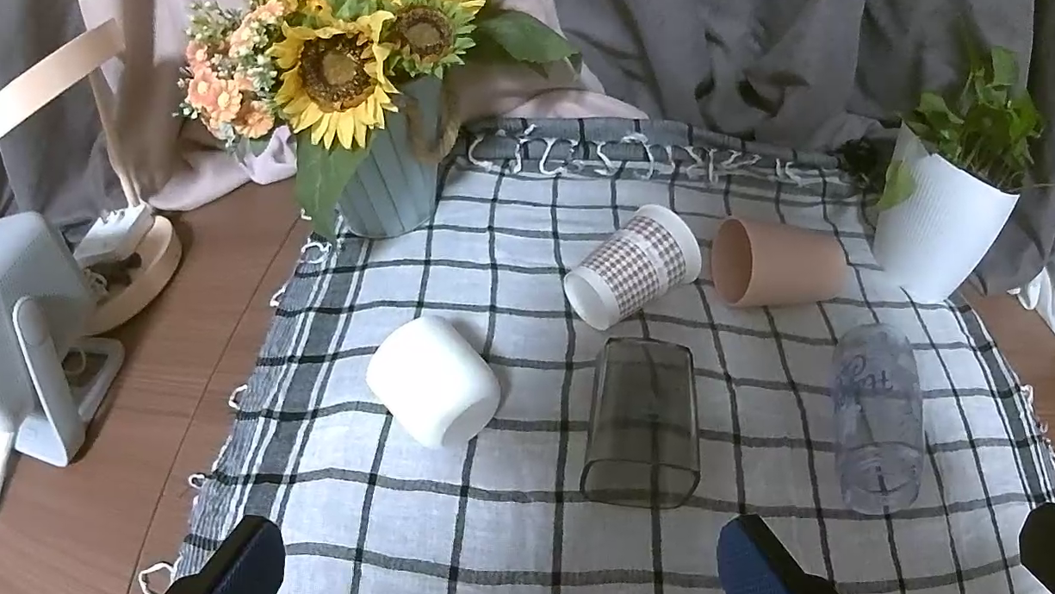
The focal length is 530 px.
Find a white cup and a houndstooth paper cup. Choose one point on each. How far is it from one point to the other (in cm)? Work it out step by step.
White cup: pixel (433, 380), depth: about 31.1 cm
Houndstooth paper cup: pixel (631, 265), depth: about 37.1 cm
Offset in the image plane: about 15.7 cm
Depth offset = 37.1 - 31.1 = 6.0 cm
Total distance = sqrt(offset in the image plane^2 + depth offset^2) = sqrt(15.7^2 + 6.0^2) = 16.8 cm
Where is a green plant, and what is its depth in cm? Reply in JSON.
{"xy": [937, 223], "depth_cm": 34.6}
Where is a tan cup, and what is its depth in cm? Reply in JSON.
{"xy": [775, 263], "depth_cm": 36.3}
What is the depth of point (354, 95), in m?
0.310
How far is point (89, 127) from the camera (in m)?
0.548
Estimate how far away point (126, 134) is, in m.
0.502
